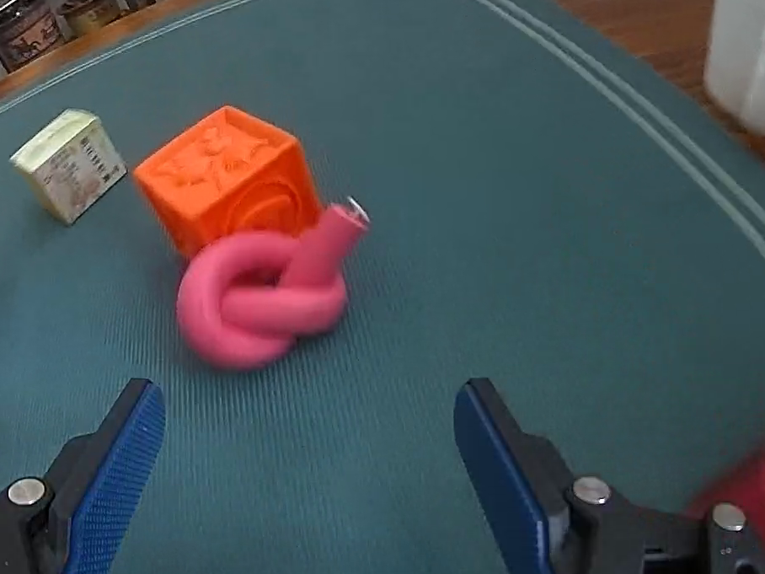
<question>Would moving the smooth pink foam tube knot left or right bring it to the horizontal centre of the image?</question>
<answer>right</answer>
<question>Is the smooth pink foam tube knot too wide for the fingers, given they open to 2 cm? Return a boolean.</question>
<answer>true</answer>
